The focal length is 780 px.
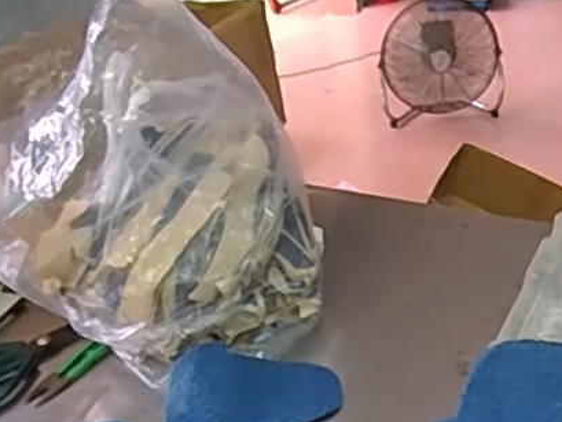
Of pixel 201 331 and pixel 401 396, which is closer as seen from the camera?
pixel 401 396

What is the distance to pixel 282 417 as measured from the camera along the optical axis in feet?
2.196

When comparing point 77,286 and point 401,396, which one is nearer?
point 401,396

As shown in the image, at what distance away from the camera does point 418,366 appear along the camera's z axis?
2.337ft

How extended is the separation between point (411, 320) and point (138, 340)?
271 millimetres

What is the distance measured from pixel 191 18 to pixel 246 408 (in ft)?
1.106

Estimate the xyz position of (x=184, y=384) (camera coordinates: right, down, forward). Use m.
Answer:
(-0.087, 0.159, 0.709)

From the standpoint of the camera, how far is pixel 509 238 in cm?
87.3

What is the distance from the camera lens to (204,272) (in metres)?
0.735

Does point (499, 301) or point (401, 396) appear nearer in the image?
point (401, 396)

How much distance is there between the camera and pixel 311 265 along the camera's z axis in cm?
79.1

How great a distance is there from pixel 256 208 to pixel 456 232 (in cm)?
25.7

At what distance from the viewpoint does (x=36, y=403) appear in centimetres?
76.8

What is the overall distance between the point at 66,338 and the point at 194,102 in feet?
0.964

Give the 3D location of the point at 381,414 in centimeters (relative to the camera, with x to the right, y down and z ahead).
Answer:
(8.7, 17.7, 66.0)

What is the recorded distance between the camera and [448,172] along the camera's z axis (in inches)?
90.15

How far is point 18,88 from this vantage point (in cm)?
80.7

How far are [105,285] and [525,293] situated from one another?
40.7cm

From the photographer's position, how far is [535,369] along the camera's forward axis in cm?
61.6

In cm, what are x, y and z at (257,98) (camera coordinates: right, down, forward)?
(-2.2, -11.0, 78.1)

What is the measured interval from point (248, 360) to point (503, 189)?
1731 millimetres
